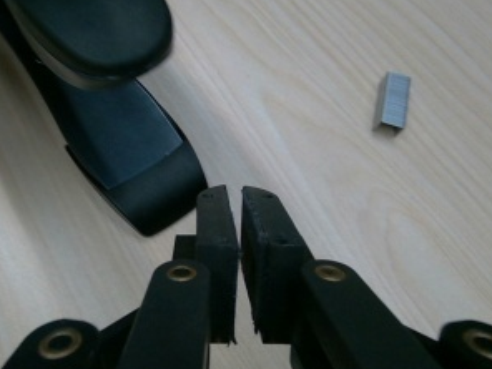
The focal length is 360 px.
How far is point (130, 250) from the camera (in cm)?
16.8
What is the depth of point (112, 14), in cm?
8.5
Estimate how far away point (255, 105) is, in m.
0.20
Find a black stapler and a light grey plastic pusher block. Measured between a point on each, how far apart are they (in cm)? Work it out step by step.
Black stapler: at (88, 40), depth: about 8.3 cm
Light grey plastic pusher block: at (393, 108), depth: about 18.9 cm
Offset across the image: about 12.7 cm
Depth offset = 18.9 - 8.3 = 10.6 cm
Total distance = sqrt(offset across the image^2 + depth offset^2) = sqrt(12.7^2 + 10.6^2) = 16.5 cm
